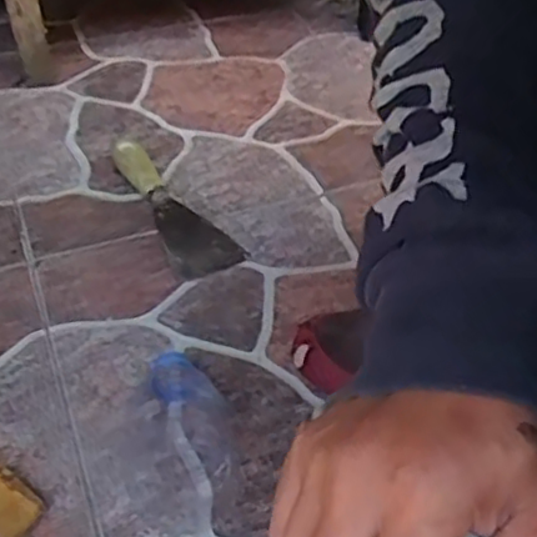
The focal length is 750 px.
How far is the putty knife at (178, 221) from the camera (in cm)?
70.2
